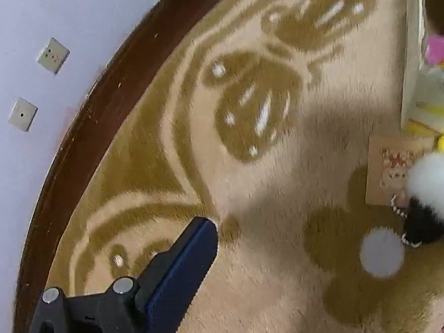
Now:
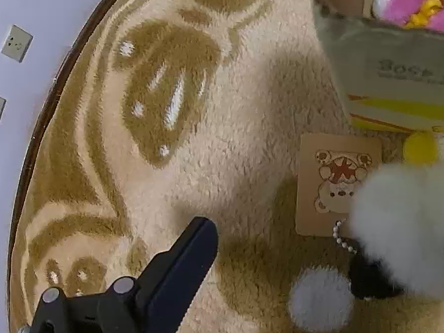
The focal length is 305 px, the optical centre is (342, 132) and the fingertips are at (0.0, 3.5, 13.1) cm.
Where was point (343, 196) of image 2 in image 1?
[398, 177]
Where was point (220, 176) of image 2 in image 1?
[309, 165]
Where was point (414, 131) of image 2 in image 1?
out of view
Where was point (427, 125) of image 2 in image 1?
out of view
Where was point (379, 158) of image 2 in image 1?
[421, 153]
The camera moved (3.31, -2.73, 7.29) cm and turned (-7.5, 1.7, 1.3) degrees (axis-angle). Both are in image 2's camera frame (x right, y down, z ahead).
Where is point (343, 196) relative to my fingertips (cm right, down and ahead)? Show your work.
Same point in image 1: (398, 177)
Lens distortion: small
Corrected for the turn = (398, 177) rotated by (7.5, -1.7, -1.3) degrees = (389, 135)
Parallax in y = 135 - 196 = -61 px
Pixels from centre = 135 - 132 = 3 px
Depth = (focal length × move down - pixels from centre × move ahead) / parallax = (305 × (-2.73) - 3 × 7.29) / (-61) = (-832.65 - 21.87) / (-61) = -854.52 / (-61) = 14.0 cm
Right of the camera = (x - centre x) × depth / focal length = (343 - 342) × 14.0 / 305 = 0.0 cm
Down from the camera = (y - centre y) × depth / focal length = (196 - 132) × 14.0 / 305 = 2.9 cm
Offset = (right, down, depth) - fingertips = (0.0, 2.9, 14.0) - (0.0, 3.5, 13.1) = (0.0, -0.6, 0.9) cm
Would the fingertips close on that exact spot? maybe
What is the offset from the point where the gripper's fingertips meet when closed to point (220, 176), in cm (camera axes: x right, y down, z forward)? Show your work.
Same point in image 1: (309, 165)
Lens distortion: too large to triangulate
Depth ≈ 15.0 cm
Right of the camera ≈ -6.5 cm
Down from the camera ≈ 2.3 cm
Offset = (right, down, depth) - fingertips = (-6.5, 2.3, 15.0) - (0.0, 3.5, 13.1) = (-6.5, -1.2, 1.9) cm
Would the fingertips close on that exact spot? no
